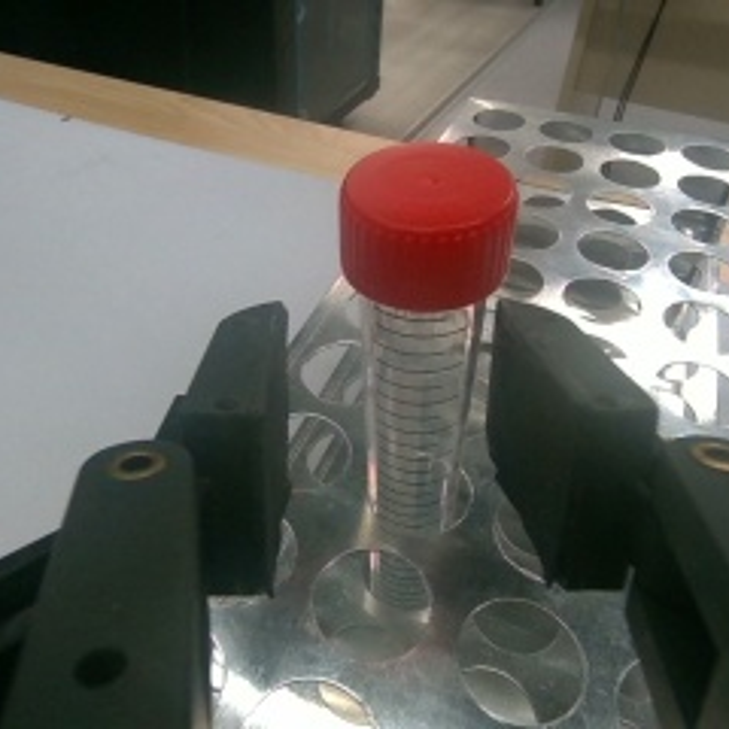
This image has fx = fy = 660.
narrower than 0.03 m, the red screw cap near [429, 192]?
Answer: yes
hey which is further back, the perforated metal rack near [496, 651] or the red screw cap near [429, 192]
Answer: The farther one is the perforated metal rack.
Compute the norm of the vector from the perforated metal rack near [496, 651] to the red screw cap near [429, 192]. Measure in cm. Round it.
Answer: I'd say 7 cm.
